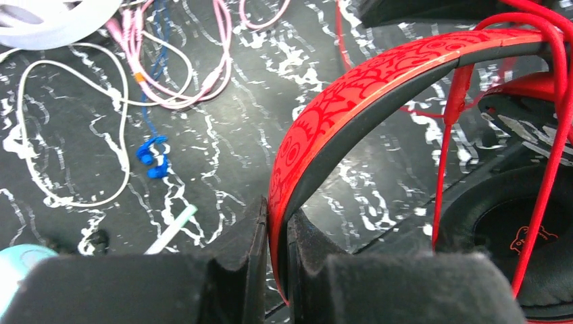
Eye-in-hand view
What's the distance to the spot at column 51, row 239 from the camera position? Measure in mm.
roughly 356 mm
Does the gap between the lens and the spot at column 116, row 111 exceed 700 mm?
nope
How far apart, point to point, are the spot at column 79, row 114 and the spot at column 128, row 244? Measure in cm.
roughly 17.3 cm
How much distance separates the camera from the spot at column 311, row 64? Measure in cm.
roughly 39.4 cm
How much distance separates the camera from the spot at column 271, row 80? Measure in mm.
roughly 387 mm
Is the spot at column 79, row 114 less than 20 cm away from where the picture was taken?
nope
